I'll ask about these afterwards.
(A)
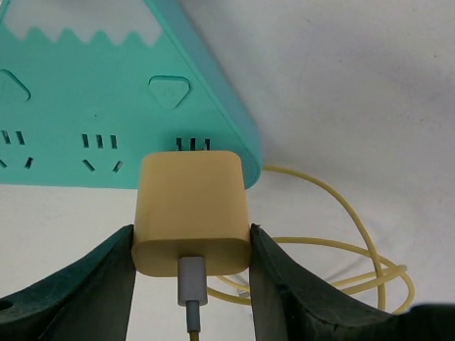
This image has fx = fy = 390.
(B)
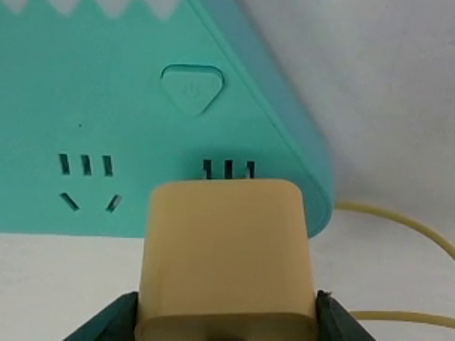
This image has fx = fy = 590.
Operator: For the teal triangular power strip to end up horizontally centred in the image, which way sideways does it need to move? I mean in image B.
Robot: right
